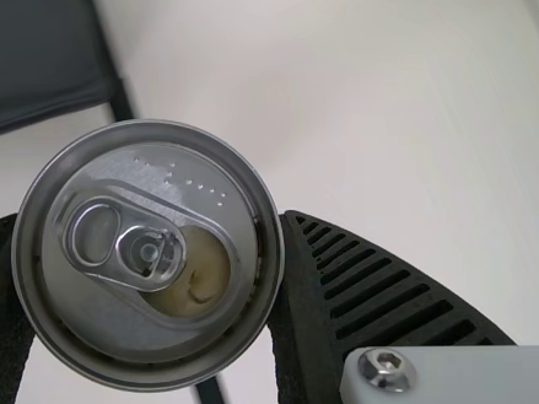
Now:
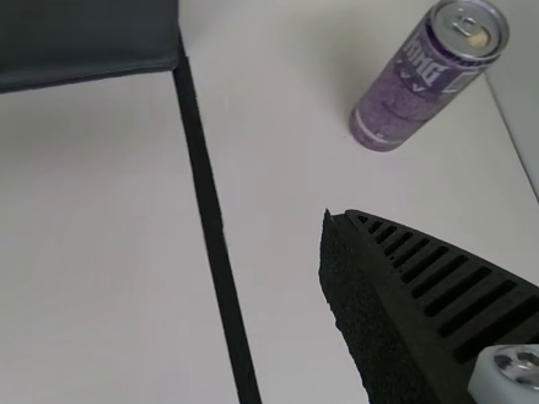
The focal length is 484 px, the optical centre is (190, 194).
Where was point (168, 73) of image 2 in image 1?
[105, 104]
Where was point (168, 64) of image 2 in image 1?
[101, 94]
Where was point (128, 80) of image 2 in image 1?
[50, 125]
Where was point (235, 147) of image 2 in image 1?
hidden
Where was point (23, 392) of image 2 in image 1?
out of view
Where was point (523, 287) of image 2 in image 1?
on the gripper
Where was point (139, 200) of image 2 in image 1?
hidden
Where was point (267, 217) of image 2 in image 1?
hidden
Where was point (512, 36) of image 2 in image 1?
out of view
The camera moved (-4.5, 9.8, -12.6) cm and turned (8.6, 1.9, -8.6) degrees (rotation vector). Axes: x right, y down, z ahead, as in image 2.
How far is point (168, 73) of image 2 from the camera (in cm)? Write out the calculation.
Match in image 1: (105, 104)
Lens distortion: small
Corrected for the turn = (105, 104) rotated by (-8.6, -1.9, 8.6) degrees = (99, 164)
Shift in y = 164 - 73 = 91 px
Pixels from centre = 164 - 194 = -30 px
Depth = (focal length · move down - pixels from centre · move ahead) / shift = (484 · 9.8 - (-30) · (-12.6)) / 91 = (4743.2 - 378) / 91 = 4365.2 / 91 = 48.0 cm
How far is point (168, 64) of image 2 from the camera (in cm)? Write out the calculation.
Match in image 1: (101, 94)
Lens distortion: small
Corrected for the turn = (101, 94) rotated by (-8.6, -1.9, 8.6) degrees = (97, 154)
Shift in y = 154 - 64 = 90 px
Pixels from centre = 154 - 194 = -40 px
Depth = (focal length · move down - pixels from centre · move ahead) / shift = (484 · 9.8 - (-40) · (-12.6)) / 90 = (4743.2 - 504) / 90 = 4239.2 / 90 = 47.1 cm
